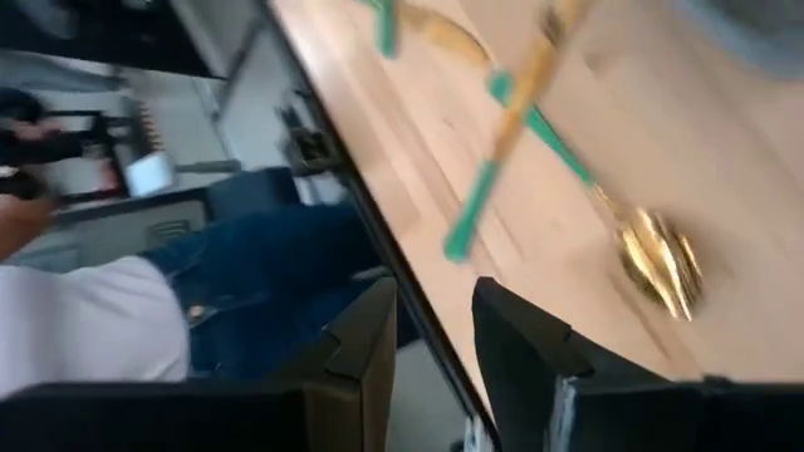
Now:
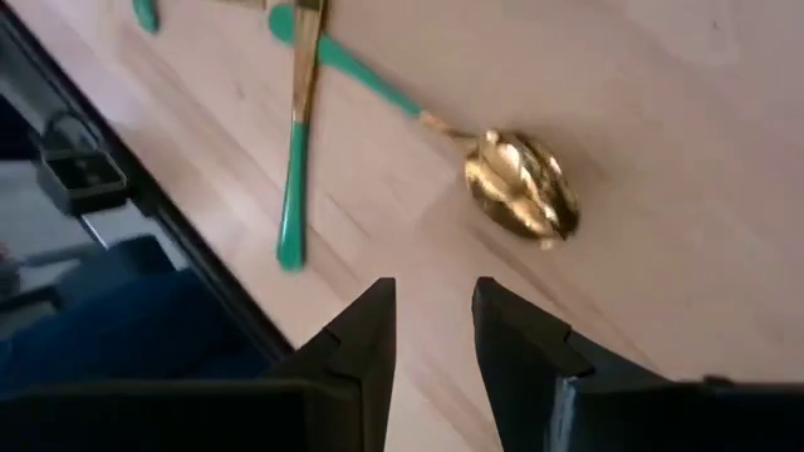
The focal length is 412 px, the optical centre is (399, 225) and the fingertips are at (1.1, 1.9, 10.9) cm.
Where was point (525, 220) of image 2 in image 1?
[663, 295]
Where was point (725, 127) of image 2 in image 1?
out of view
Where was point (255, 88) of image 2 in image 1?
[461, 124]
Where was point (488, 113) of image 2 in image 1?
[644, 196]
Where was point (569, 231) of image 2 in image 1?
[694, 309]
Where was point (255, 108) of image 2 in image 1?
[456, 138]
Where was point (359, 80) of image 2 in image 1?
[550, 145]
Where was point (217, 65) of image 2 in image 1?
[434, 97]
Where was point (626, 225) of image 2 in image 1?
[739, 315]
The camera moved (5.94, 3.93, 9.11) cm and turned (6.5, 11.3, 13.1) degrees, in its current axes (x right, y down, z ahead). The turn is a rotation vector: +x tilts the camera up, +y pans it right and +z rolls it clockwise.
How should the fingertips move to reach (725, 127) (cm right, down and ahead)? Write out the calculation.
Match in image 1: out of view, so can't triangulate
Depth ≈ 15.5 cm
Right of the camera = (x - centre x) × depth / focal length = (725 - 399) × 15.5 / 412 = 12.3 cm
Down from the camera = (y - centre y) × depth / focal length = (127 - 225) × 15.5 / 412 = -3.7 cm
Offset = (right, down, depth) - fingertips = (12.3, -3.7, 15.5) - (1.1, 1.9, 10.9) = (11.2, -5.6, 4.6) cm
Between the fingers? no
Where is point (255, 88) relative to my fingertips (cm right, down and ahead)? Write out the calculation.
Match in image 1: (461, 124)
Lens distortion: small
Without the rotation = (461, 124) rotated by (-6.5, -11.3, -13.1) degrees = (361, 171)
Parallax in x = 361 - 255 = 106 px
Pixels from centre = 361 - 399 = -38 px
Depth = (focal length × move right - pixels from centre × move ahead) / parallax = (412 × 5.94 - (-38) × 9.11) / 106 = (2447.28 - (-346.18)) / 106 = 2793.46 / 106 = 26.4 cm
Right of the camera = (x - centre x) × depth / focal length = (255 - 399) × 26.4 / 412 = -9.2 cm
Down from the camera = (y - centre y) × depth / focal length = (88 - 225) × 26.4 / 412 = -8.8 cm
Offset = (right, down, depth) - fingertips = (-9.2, -8.8, 26.4) - (1.1, 1.9, 10.9) = (-10.3, -10.7, 15.5) cm
Between the fingers? no
